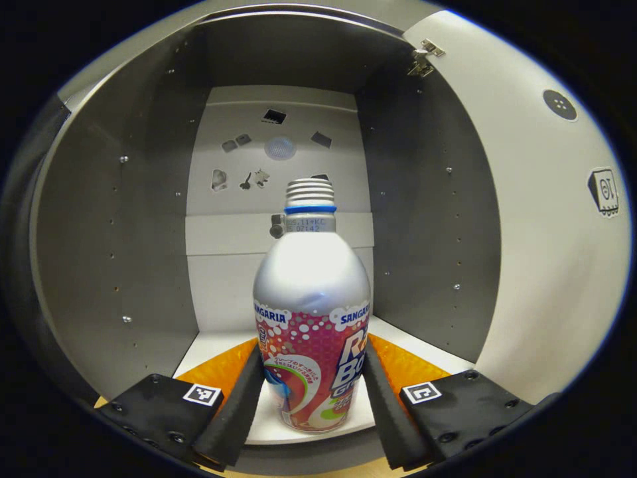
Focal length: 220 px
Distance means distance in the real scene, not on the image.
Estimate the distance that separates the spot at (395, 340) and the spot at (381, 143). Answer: 0.370 m
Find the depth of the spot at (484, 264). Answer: 0.169 m
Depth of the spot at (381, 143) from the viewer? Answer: 0.326 m
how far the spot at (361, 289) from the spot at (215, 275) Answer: 0.306 m
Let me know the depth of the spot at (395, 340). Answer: 0.274 m
